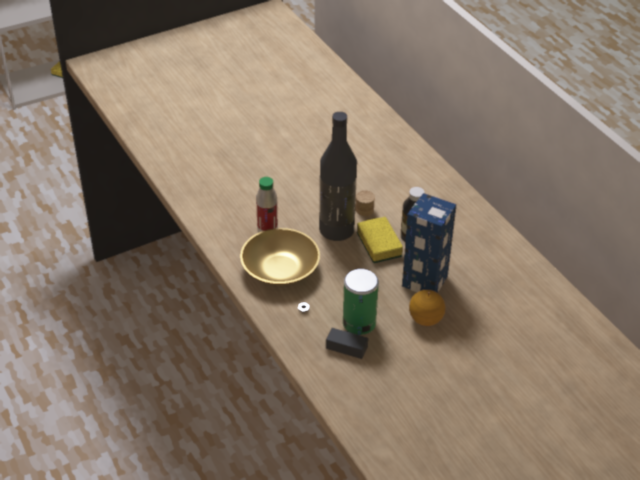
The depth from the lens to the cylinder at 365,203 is 2.5m.
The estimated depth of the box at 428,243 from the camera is 2.2m.
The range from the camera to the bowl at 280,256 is 2.4m.
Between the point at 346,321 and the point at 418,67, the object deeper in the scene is the point at 418,67.
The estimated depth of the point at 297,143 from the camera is 2.7m.
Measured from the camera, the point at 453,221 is 2.2m away.
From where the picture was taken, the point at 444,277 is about 2.3m away.
